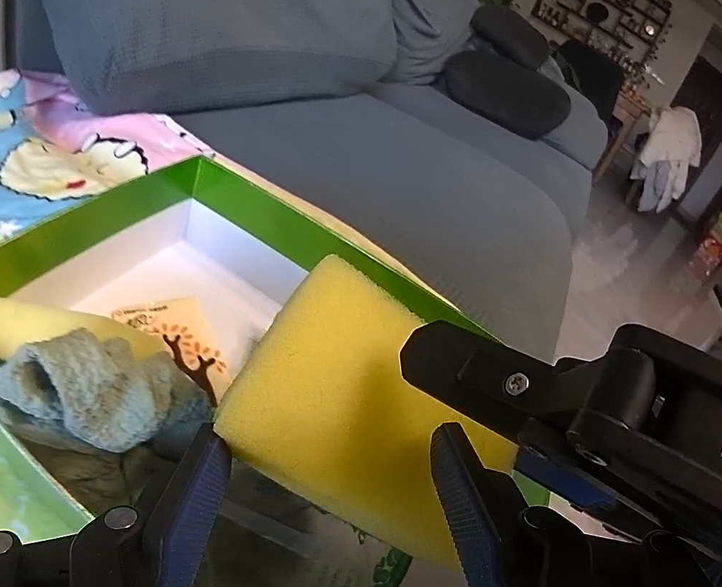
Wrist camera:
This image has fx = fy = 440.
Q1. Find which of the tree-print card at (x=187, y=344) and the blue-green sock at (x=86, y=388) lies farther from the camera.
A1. The tree-print card.

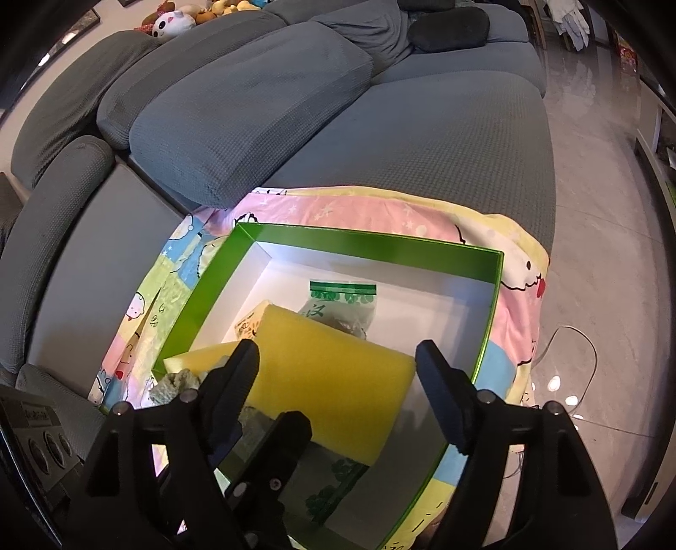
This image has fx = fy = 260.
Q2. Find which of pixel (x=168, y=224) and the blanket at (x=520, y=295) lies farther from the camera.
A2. Pixel (x=168, y=224).

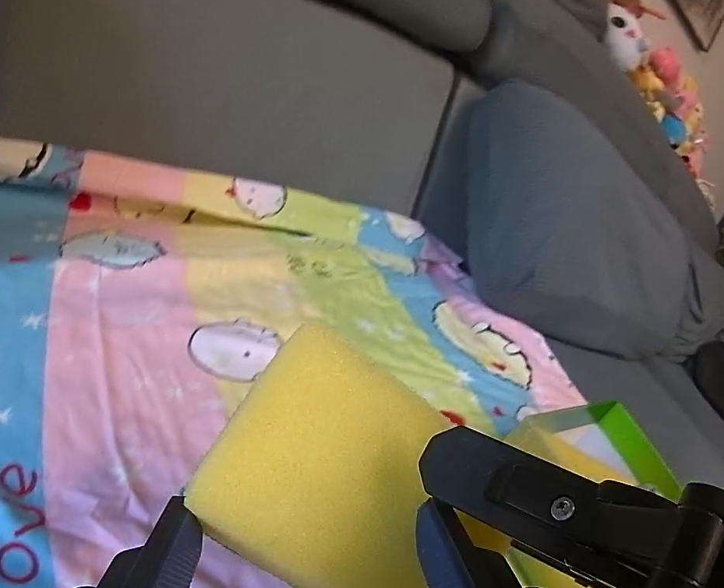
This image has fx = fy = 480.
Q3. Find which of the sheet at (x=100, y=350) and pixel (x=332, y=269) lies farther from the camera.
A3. Pixel (x=332, y=269).

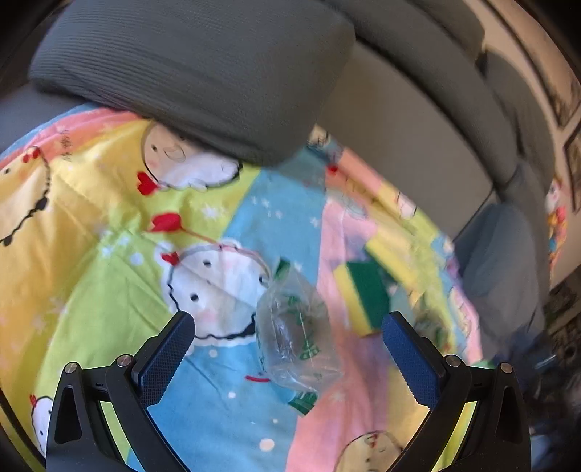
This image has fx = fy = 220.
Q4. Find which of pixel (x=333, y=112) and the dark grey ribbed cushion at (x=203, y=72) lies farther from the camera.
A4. Pixel (x=333, y=112).

